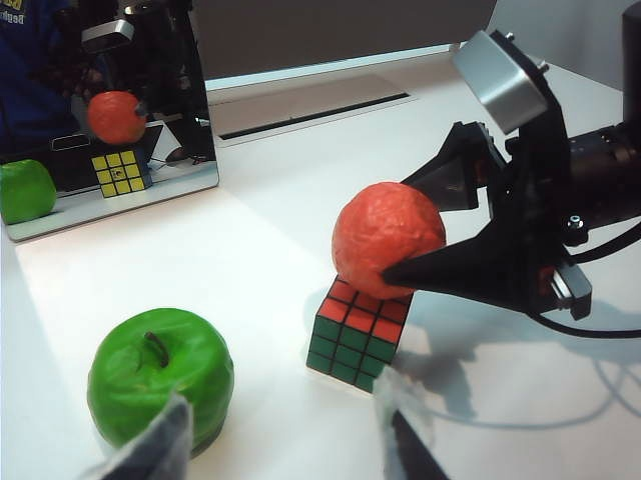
Say someone nudges the apple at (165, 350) straight toward the middle of the picture. Would it slide left or right?
right
Would the red fruit at (391, 224) have a smaller row number than the apple in an image array where row 0 is the top?
yes
Suppose wrapping paper unrolled sideways across the frame reached the red fruit at (391, 224) first and the orange-red fruit at (114, 122) second. Which edge, left or right, did it start at?
right
Is the claim 'the apple is nearer the camera than the orange-red fruit at (114, 122)' false?
no
To slide the red fruit at (391, 224) away from the orange-red fruit at (114, 122), which way should I push it, left or right, from the camera's view?
right
If someone said the camera shows the apple on the gripper's right, would you disagree or agree?
disagree
